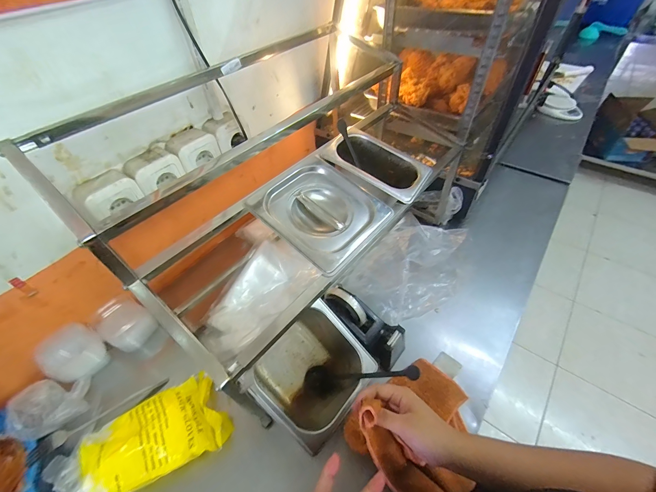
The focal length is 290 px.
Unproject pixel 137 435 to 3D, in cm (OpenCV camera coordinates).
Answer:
(-28.2, 28.1, 43.5)

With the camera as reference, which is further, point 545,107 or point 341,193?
point 545,107

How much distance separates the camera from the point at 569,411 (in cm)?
120.7

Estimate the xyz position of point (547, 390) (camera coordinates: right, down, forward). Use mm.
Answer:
(942, 619, 1261)

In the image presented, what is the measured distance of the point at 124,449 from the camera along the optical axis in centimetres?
41.3

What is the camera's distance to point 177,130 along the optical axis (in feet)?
1.788

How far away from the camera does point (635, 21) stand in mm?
1513

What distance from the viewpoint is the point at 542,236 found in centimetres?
72.8

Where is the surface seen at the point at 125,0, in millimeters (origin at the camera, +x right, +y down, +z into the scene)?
(-285, -346, 414)

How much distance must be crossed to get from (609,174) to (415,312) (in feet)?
7.678

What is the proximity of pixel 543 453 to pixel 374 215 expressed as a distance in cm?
34.9

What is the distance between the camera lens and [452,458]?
1.040ft

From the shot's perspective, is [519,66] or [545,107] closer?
[519,66]

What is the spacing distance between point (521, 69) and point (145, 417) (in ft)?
2.784

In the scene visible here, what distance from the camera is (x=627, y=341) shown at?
137.6 cm

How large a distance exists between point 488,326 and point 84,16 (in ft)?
2.687

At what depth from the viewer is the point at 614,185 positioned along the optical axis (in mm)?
2018

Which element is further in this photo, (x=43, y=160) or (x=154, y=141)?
(x=154, y=141)

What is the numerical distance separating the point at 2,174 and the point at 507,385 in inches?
67.33

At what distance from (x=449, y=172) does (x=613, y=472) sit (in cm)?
53.5

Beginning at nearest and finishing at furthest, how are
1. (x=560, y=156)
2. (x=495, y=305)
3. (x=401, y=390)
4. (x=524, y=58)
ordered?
(x=401, y=390), (x=524, y=58), (x=495, y=305), (x=560, y=156)

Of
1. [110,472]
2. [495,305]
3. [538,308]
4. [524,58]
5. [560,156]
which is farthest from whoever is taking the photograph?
[538,308]

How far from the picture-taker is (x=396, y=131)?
29.82 inches
